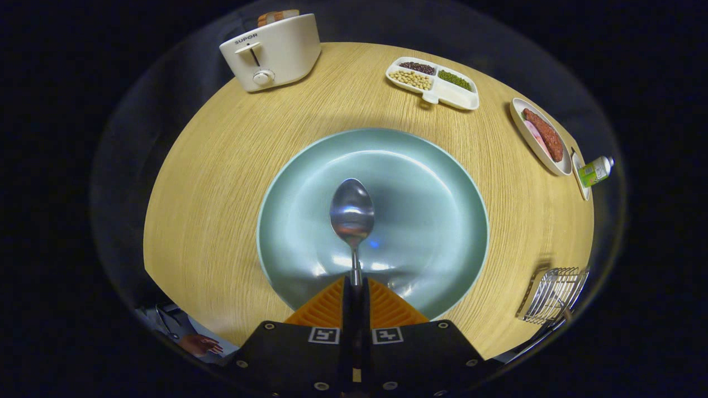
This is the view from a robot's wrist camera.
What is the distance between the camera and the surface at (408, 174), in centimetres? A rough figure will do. 18cm
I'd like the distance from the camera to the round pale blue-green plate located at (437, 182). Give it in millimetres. 171mm
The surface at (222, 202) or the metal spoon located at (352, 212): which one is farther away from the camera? The surface at (222, 202)
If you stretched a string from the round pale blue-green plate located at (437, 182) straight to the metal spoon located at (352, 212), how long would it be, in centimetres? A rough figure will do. 9cm
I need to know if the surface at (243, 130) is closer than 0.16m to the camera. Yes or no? No
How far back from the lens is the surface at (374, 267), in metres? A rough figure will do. 0.16m
